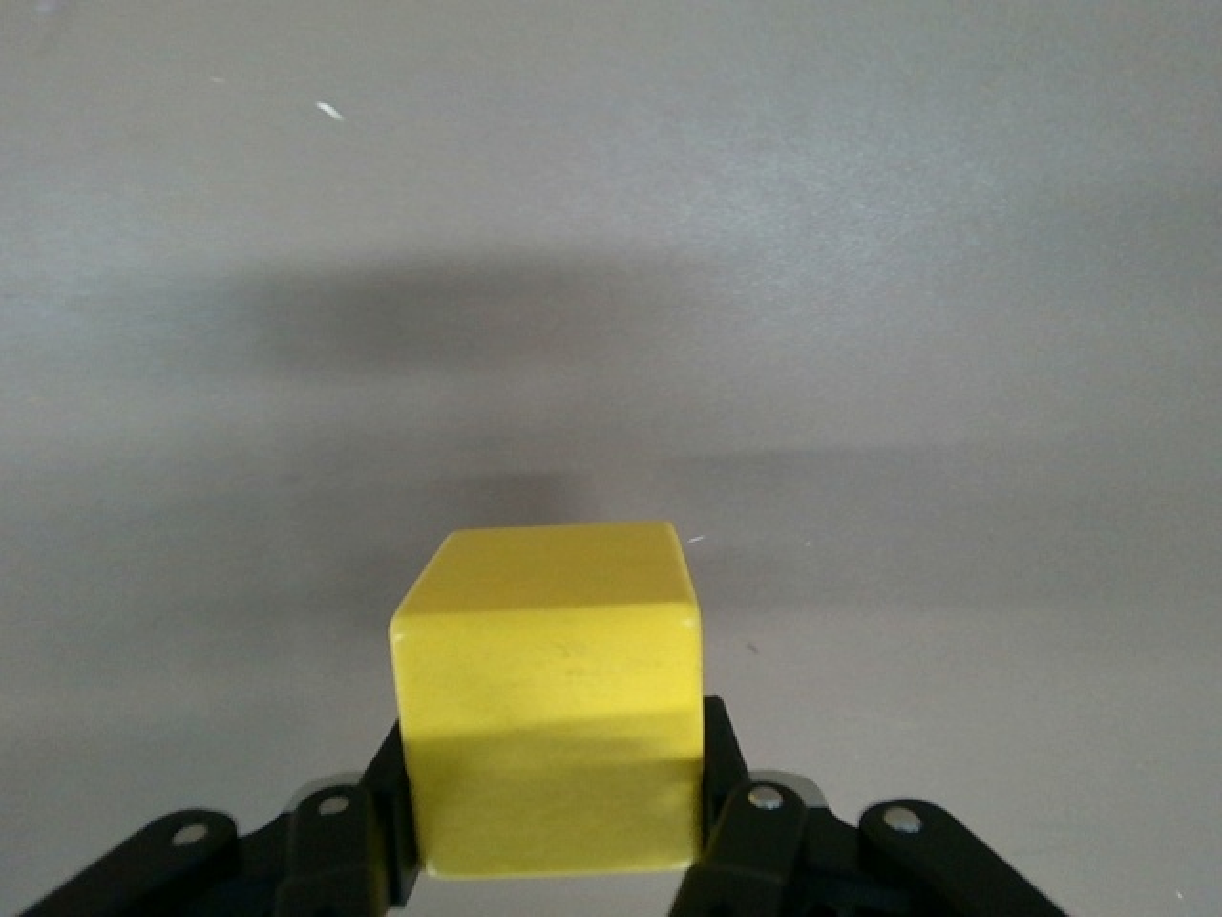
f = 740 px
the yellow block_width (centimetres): 5
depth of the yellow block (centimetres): 11
